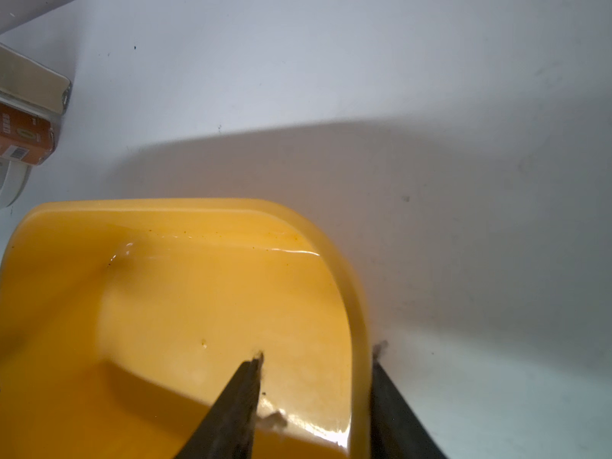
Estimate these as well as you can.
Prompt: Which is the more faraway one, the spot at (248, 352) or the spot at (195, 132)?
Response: The spot at (195, 132) is further away.

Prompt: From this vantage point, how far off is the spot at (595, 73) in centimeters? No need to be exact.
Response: 12 cm, roughly.

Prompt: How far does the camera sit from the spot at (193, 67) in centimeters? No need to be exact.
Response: Looks like 22 cm.

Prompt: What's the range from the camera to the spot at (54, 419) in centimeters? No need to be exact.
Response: Somewhere near 17 cm.

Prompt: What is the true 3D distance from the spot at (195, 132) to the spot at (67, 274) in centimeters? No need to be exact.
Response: Somewhere around 13 cm.

